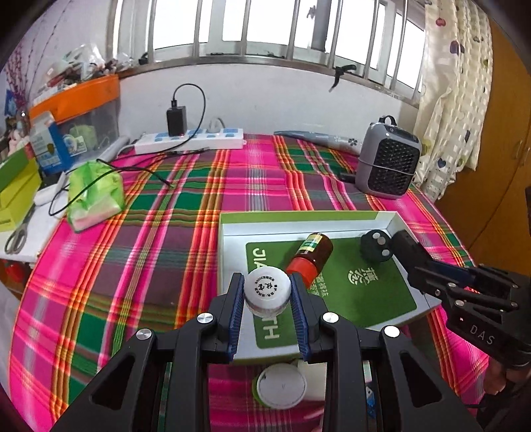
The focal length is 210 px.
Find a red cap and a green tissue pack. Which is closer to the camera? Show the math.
Red cap: pixel (301, 266), depth ~ 17.8 cm
Green tissue pack: pixel (102, 201), depth ~ 21.2 cm
Depths: 17.8 < 21.2
Closer to the camera: red cap
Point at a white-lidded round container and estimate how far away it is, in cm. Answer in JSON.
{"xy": [281, 386], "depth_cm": 10.4}
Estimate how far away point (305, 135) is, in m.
0.484
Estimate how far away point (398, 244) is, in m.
0.172
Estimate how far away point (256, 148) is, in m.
0.434
